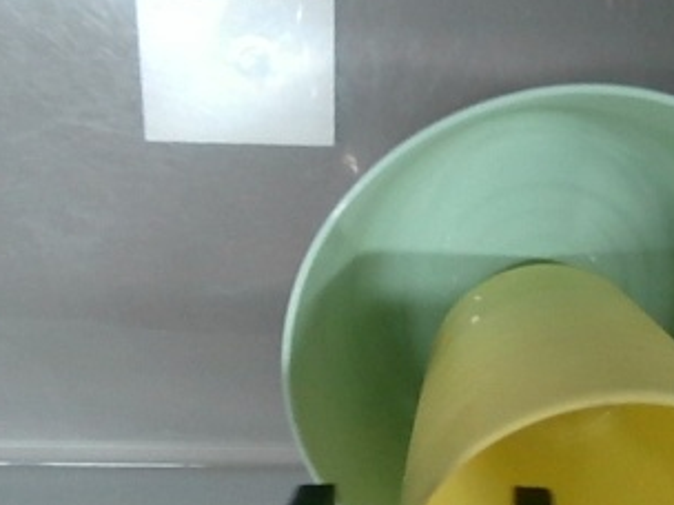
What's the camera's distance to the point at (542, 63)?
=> 20.0 centimetres
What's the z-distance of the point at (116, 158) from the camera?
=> 21.6 centimetres
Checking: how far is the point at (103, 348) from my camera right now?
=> 23.3 centimetres
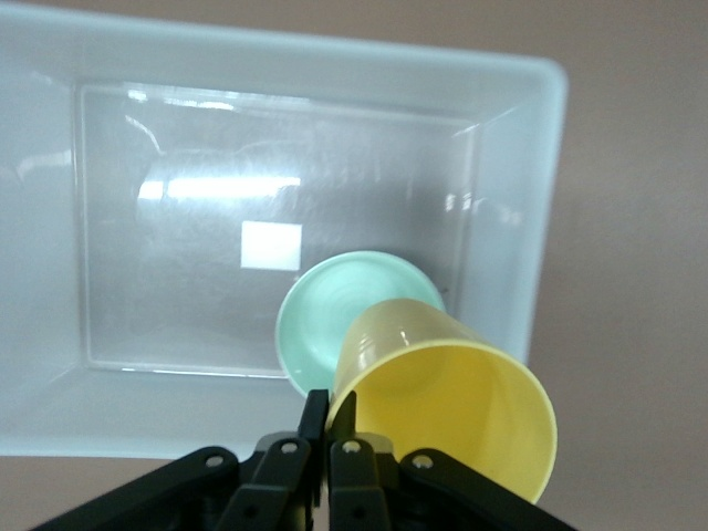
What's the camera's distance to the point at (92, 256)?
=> 32.1 centimetres
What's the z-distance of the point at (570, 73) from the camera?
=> 32.5 centimetres
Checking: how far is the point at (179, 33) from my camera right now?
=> 21.1 centimetres
